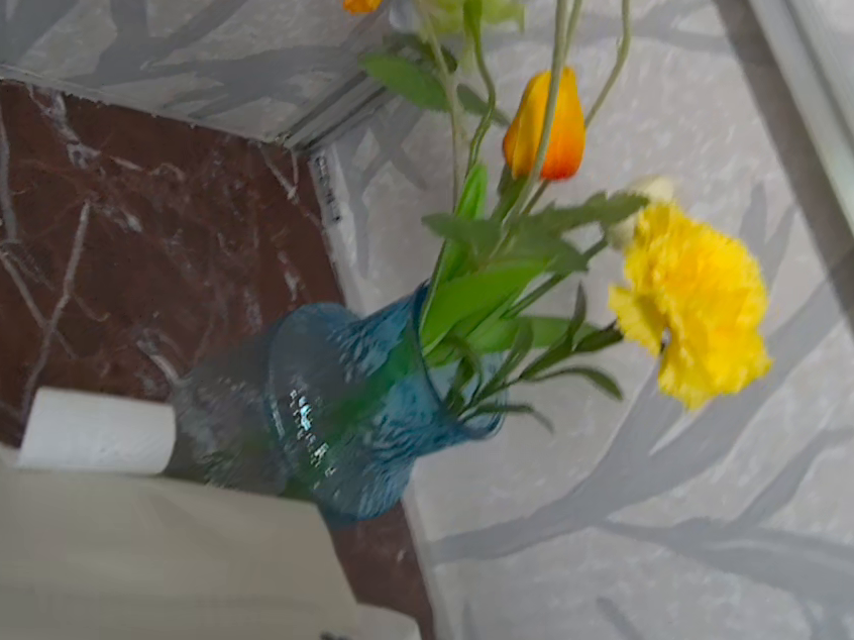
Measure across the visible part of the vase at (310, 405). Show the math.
Actual size: about 11.6 cm
Opposite edges: (267, 329), (374, 517)
Size in pixels = sqrt((374 - 267)^2 + (517 - 329)^2) = 216 px
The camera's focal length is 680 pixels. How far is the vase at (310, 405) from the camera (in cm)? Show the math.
Distance = focal length * actual size / size in pixels = 680 * 11.6 / 216 = 36.5 cm
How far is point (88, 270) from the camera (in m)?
0.43
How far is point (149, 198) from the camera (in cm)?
48.1
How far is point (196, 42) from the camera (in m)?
0.53
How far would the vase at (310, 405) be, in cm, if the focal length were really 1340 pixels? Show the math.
Distance = focal length * actual size / size in pixels = 1340 * 11.6 / 216 = 72.0 cm
